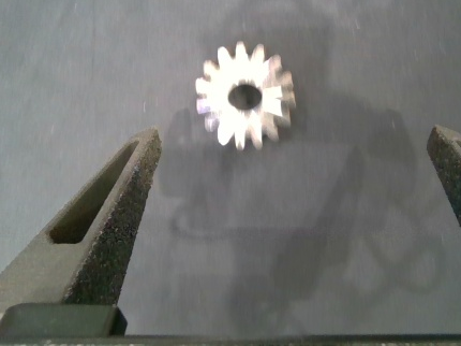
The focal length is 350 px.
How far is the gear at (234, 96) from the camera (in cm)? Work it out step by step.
Physical size ≈ 4.0 cm
Edge pixels: (199, 98), (293, 93)
Apparent size = sqrt((293 - 199)^2 + (98 - 93)^2) = 94 px
Depth = focal length * physical size / apparent size = 350 * 4.0 / 94 = 14.9 cm
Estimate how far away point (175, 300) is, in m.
0.211
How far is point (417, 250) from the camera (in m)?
0.191
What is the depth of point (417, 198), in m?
0.181
